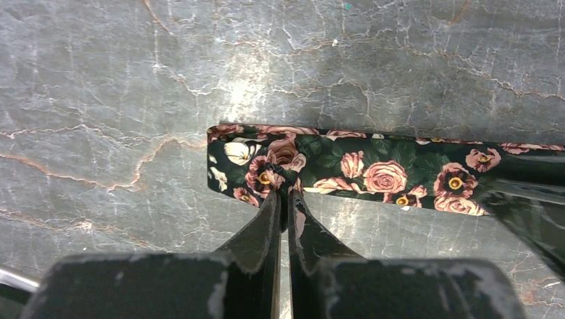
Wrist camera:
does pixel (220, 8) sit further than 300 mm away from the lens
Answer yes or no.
no
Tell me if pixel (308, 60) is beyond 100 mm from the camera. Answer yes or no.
yes
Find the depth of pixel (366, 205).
approximately 189 mm
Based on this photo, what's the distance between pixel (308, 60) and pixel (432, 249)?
approximately 141 mm
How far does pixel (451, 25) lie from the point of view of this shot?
approximately 155 mm
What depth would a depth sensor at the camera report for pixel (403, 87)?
approximately 166 mm
